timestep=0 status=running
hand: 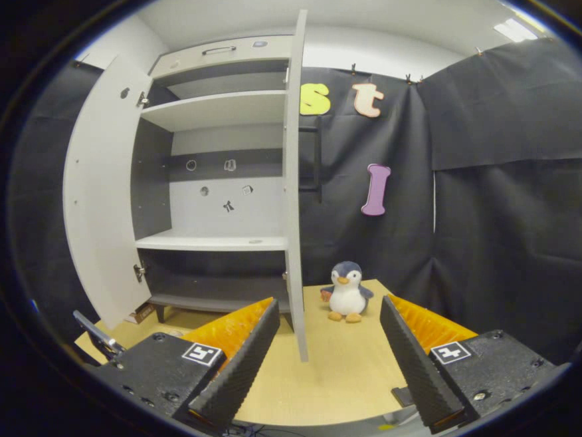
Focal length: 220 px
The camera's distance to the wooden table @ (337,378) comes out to thirty-nine centimetres.
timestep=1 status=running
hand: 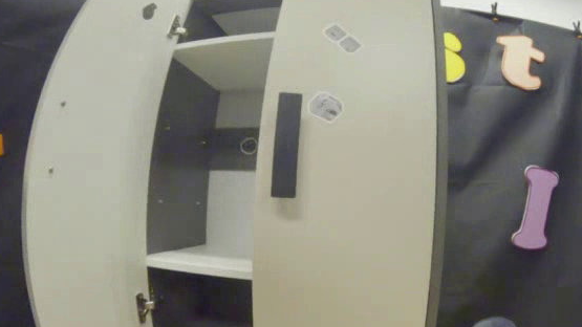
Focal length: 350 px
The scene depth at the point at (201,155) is eighty-one centimetres.
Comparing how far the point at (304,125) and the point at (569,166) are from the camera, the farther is the point at (569,166).
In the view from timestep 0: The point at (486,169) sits sixty centimetres from the camera.
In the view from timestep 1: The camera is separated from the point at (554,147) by eighty-four centimetres.
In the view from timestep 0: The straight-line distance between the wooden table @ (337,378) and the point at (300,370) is ten centimetres.
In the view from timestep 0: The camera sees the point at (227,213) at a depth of eighty-two centimetres.
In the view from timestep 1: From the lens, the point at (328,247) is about forty-five centimetres away.
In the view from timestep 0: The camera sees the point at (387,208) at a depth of one hundred four centimetres.
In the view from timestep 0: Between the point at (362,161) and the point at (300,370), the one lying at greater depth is the point at (362,161).
